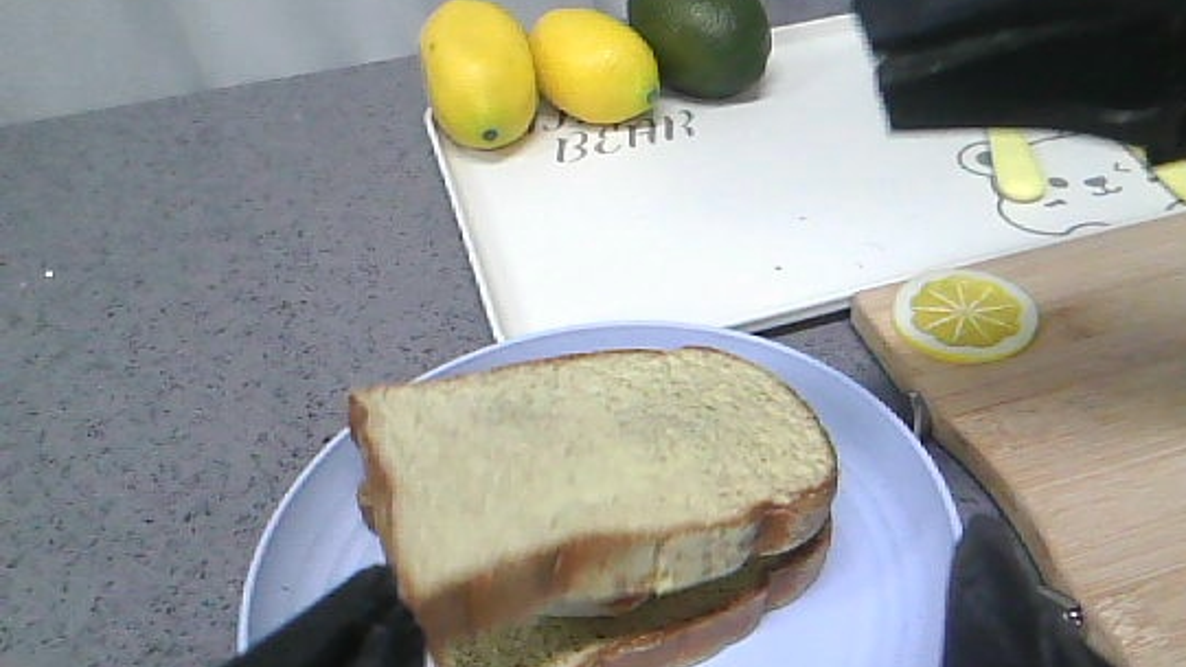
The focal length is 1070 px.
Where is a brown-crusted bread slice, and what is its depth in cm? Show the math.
Location: (566, 481)
Endpoints: (368, 521), (831, 444)
Size in the image = √((831 − 368)² + (521 − 444)²) = 469 px
Actual size ≈ 14.4 cm
Distance = focal length × actual size / size in the image = 1070 × 14.4 / 469 = 32.9 cm
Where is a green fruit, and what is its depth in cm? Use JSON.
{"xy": [704, 20], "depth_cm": 57.8}
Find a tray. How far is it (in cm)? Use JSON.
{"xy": [748, 211], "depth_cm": 53.1}
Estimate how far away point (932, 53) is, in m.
0.263
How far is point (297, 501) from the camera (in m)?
0.363
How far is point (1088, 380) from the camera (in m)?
0.408
